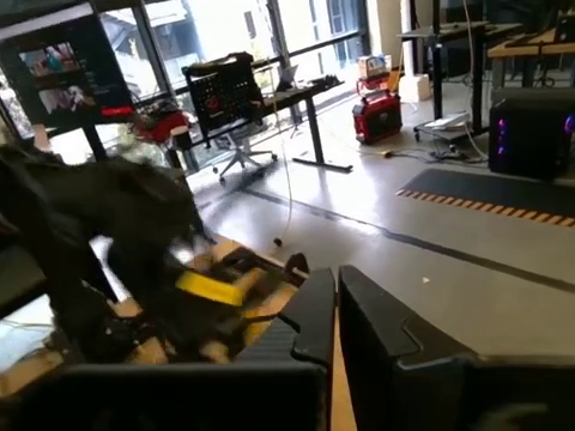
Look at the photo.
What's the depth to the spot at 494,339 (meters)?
1.63 metres

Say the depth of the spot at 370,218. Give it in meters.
2.71 metres

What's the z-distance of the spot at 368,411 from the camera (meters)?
0.07 metres

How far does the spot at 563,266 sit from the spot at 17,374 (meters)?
2.23 metres

